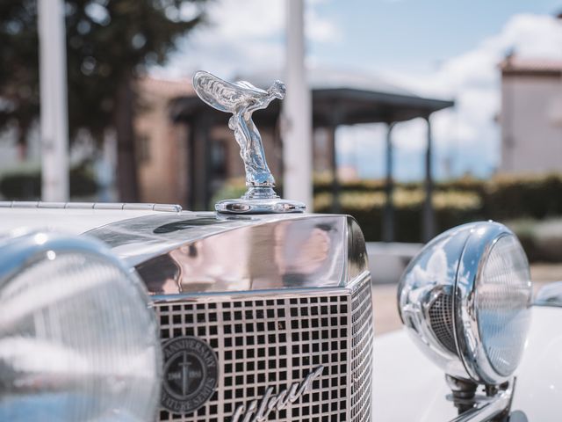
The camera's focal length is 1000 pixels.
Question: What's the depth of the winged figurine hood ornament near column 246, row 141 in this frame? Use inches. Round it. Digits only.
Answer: 45

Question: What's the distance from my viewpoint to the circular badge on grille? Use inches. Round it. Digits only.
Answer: 38

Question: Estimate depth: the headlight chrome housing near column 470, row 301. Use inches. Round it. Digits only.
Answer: 47

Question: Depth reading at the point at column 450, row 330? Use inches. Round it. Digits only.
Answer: 49

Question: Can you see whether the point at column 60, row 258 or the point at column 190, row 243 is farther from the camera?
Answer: point at column 190, row 243

